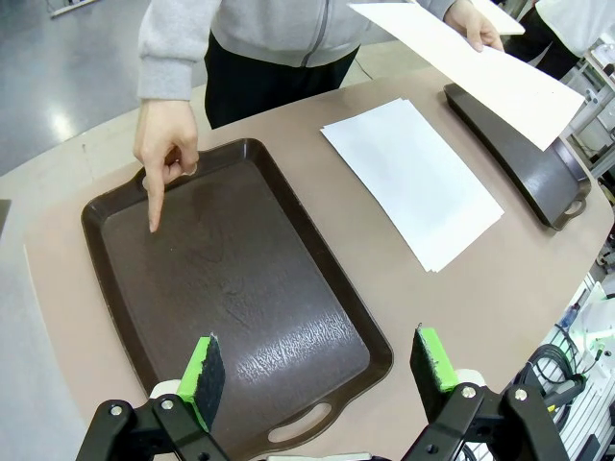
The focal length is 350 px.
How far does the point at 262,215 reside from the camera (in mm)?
480

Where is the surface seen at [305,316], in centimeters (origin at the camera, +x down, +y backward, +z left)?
(10.7, -43.1, 0.1)

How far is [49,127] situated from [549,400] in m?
2.31

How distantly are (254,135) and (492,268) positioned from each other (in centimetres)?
45.0

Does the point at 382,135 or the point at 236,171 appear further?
the point at 382,135

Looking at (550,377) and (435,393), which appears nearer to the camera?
(435,393)

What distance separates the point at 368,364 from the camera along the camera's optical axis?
16.46 inches

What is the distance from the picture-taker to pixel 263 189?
1.631 ft

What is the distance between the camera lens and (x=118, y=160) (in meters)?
1.47

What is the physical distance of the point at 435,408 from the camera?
0.10 m

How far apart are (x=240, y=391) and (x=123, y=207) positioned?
29.5 cm

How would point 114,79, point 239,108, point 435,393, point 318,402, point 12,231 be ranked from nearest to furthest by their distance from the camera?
point 435,393
point 318,402
point 239,108
point 12,231
point 114,79

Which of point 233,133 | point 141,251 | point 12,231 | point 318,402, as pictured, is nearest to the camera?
point 318,402

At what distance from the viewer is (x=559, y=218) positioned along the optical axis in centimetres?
59.3

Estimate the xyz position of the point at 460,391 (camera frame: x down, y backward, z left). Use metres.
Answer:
(0.047, -0.087, -0.045)

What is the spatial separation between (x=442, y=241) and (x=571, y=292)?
0.32 m

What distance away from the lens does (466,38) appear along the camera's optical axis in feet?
1.42

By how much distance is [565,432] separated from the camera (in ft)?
1.79

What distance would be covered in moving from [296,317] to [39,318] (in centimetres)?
126.6

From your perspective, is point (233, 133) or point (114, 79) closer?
point (233, 133)

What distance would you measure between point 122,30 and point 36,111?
0.86 m

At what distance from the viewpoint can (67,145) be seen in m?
1.44

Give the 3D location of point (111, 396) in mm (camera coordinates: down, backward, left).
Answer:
(202, -347, 238)
